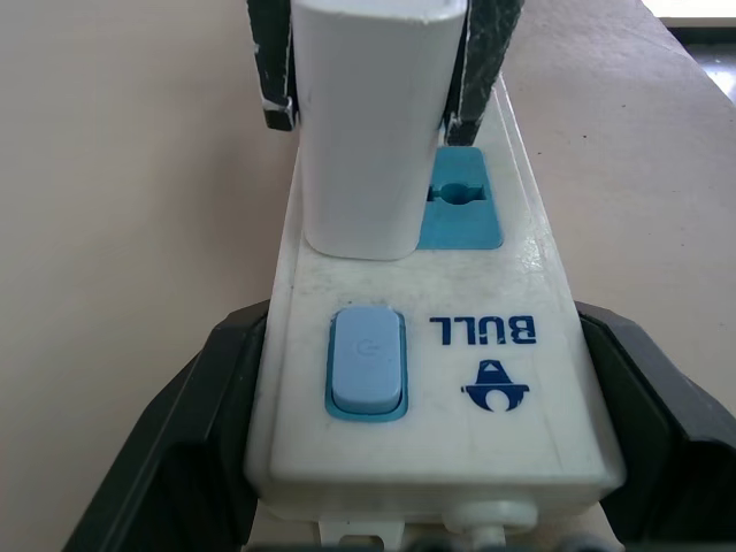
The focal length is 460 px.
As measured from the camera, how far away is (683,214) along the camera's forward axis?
14.0 cm

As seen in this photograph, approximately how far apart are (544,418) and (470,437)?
0.041ft

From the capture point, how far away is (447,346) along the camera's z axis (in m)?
0.081

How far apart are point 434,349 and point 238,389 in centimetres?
3.4

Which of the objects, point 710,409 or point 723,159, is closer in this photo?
point 710,409

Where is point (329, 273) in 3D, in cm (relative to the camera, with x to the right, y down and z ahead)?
(-0.8, -0.1, 9.1)

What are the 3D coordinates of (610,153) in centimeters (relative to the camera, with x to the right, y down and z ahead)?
(8.5, -4.4, 15.8)

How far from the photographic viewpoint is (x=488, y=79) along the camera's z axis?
0.220ft

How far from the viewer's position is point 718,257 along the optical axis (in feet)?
0.424

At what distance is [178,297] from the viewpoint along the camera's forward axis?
0.391ft

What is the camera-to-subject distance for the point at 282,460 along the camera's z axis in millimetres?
67

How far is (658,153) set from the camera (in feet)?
0.518

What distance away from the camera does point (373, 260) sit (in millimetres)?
94

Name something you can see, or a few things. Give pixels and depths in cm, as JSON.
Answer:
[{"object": "power strip", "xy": [424, 381], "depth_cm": 7.7}, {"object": "blue socket", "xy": [462, 213], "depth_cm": 10.1}, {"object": "blue switch", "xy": [366, 361], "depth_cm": 7.6}]

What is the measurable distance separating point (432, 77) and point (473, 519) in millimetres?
67

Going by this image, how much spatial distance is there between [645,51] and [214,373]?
0.229m

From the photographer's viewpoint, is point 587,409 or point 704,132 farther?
point 704,132
